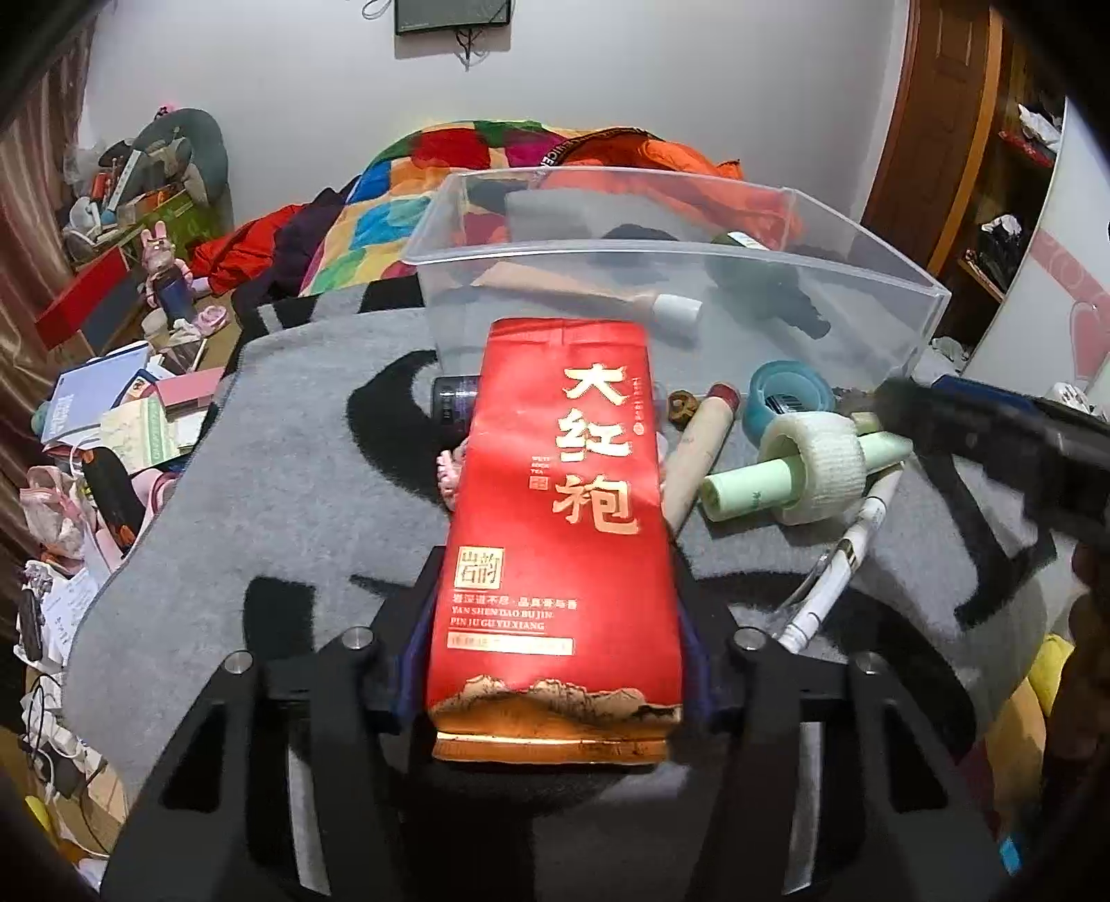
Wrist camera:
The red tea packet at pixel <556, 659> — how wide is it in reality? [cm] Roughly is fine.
About 5 centimetres across.
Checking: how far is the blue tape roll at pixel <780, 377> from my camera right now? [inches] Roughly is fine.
Depth: 6 inches.
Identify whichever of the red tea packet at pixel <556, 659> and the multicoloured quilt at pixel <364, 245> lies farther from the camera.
the multicoloured quilt
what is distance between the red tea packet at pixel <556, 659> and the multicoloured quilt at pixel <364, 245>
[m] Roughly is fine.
It comes to 0.60 metres.
